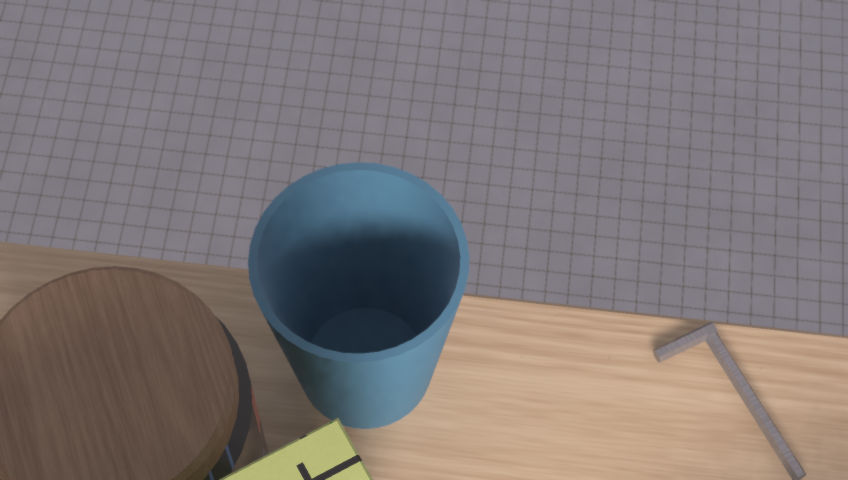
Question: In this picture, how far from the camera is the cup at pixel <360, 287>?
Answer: 59.1 cm

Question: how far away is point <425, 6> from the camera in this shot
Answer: 166.6 cm

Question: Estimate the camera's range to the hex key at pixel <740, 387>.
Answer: 59.0 cm

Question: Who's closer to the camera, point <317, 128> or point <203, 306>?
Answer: point <203, 306>

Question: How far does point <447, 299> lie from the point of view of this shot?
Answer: 53.8 cm

